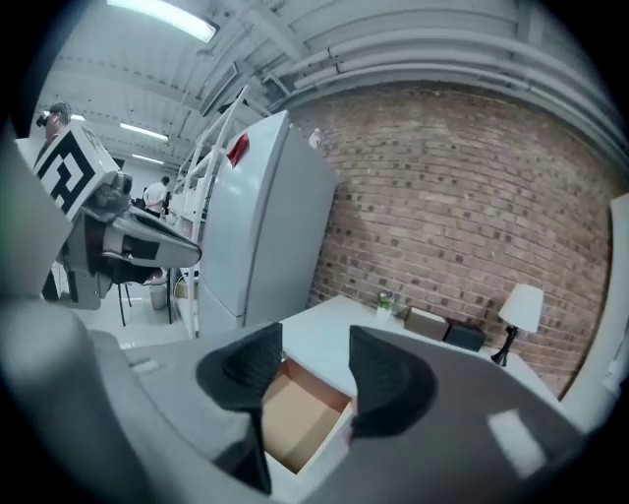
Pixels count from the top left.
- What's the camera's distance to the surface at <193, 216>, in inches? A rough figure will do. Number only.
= 32
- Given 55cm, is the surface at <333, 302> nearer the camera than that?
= No
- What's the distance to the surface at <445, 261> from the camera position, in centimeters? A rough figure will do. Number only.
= 64
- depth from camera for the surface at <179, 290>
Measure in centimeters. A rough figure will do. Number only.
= 117
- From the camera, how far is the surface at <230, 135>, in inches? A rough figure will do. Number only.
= 44
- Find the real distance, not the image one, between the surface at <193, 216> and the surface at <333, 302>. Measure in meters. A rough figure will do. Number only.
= 1.06
